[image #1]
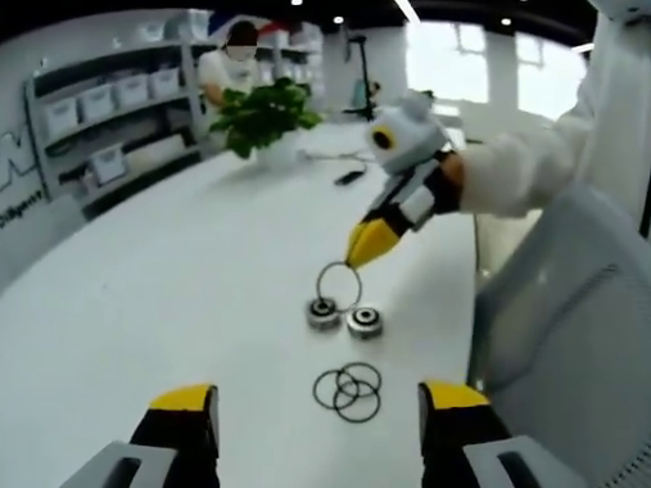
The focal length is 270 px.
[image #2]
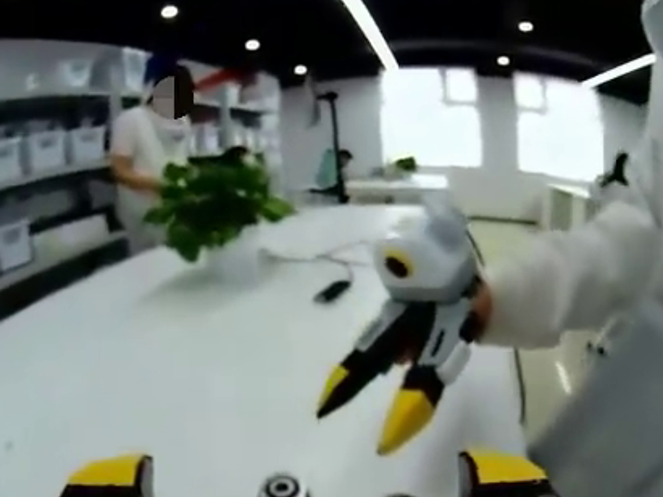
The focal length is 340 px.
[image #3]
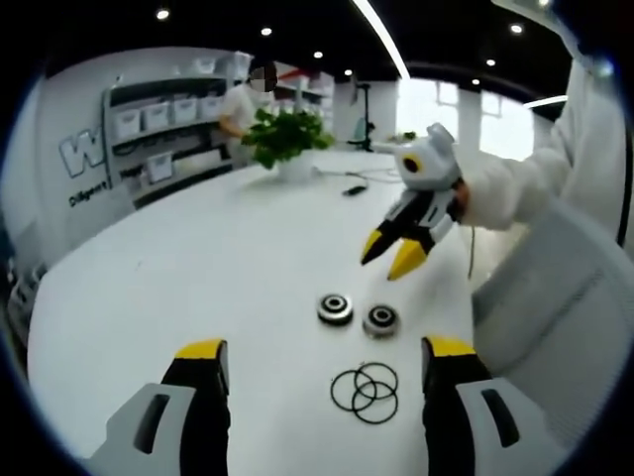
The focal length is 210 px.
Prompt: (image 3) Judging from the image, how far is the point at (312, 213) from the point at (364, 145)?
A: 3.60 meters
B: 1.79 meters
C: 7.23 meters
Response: B

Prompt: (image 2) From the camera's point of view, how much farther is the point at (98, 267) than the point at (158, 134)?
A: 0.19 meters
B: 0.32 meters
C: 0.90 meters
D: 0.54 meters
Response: C

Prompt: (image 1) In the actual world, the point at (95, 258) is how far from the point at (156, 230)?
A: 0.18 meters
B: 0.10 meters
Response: A

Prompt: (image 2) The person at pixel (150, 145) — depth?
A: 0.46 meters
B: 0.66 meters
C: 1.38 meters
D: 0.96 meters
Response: C

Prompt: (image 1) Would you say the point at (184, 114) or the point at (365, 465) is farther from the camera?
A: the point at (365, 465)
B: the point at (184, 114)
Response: B

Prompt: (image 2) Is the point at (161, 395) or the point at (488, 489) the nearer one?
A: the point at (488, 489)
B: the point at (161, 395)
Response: A

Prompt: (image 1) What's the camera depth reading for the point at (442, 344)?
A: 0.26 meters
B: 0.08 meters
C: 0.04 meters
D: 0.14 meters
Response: A

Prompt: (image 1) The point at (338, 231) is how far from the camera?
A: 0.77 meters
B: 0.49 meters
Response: B

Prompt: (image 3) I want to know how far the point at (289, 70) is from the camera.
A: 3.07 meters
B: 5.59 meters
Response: A

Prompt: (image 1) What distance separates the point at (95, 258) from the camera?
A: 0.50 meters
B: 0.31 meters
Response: A

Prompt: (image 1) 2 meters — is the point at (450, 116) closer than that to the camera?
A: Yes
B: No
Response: B

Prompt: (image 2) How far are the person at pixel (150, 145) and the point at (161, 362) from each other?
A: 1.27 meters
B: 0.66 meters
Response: A

